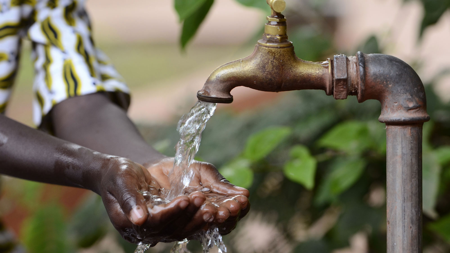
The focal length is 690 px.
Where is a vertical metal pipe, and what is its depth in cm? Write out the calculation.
Position in the image: (404, 188)
Endpoints: (404, 126), (404, 252)
Apparent span = 252 - 126 = 126 px
Actual span ≈ 7.7 cm
Distance = focal length · actual span / apparent span = 690 · 7.7 / 126 = 42.2 cm
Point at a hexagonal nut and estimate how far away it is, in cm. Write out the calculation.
Position in the image: (340, 77)
Endpoints: (339, 54), (340, 99)
Apparent span = √((340 - 339)² + (99 - 54)²) = 45 px
Actual span ≈ 2.7 cm
Distance = focal length · actual span / apparent span = 690 · 2.7 / 45 = 41.4 cm
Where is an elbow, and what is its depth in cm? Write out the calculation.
Position in the image: (391, 88)
Endpoints: (358, 52), (424, 121)
Apparent span = √((424 - 358)² + (121 - 52)²) = 95 px
Actual span ≈ 5.8 cm
Distance = focal length · actual span / apparent span = 690 · 5.8 / 95 = 42.1 cm
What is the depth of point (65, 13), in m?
0.555
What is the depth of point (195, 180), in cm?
47.1
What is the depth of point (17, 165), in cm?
46.7
